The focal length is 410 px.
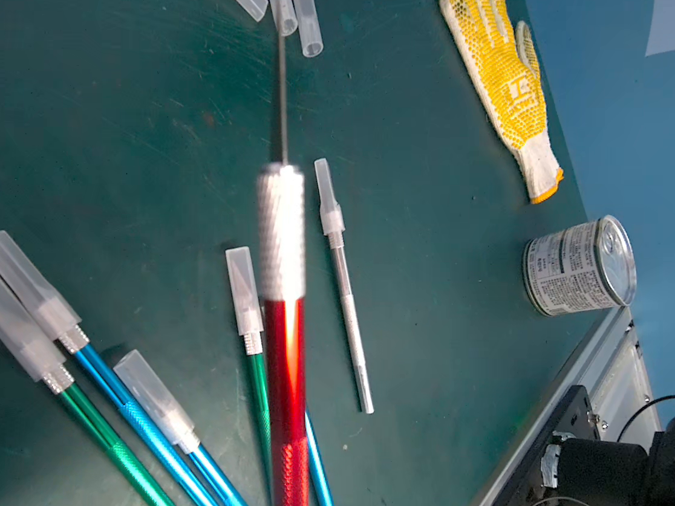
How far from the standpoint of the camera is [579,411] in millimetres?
408

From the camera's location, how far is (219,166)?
201mm

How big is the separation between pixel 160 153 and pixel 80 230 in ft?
0.161

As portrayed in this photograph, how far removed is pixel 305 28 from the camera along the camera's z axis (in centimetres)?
25.7

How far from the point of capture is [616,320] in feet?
1.744

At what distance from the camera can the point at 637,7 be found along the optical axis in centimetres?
46.5

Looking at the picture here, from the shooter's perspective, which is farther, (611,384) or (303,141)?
(611,384)

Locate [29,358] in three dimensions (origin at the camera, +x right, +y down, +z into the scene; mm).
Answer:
(-108, 34, 127)

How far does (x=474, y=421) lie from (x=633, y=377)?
34.8cm

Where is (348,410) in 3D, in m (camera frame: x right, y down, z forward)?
(0.005, 0.086, 0.229)

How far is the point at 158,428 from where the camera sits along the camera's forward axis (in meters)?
0.155

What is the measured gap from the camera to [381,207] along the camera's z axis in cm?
27.8

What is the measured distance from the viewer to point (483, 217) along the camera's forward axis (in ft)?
1.196

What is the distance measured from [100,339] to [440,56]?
32.4cm

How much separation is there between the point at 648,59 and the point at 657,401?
36.5cm

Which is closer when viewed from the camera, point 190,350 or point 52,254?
point 52,254

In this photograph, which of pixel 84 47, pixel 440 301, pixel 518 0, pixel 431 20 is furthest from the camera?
pixel 518 0

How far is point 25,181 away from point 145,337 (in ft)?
0.235

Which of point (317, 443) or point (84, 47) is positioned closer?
point (84, 47)

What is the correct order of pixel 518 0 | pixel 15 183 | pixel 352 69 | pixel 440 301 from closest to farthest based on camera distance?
pixel 15 183, pixel 352 69, pixel 440 301, pixel 518 0

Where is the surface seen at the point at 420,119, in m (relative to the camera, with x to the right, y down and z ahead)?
(0.059, -0.091, 0.325)

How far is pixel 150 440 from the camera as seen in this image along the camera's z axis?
0.151 m

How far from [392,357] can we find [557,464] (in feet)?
0.653
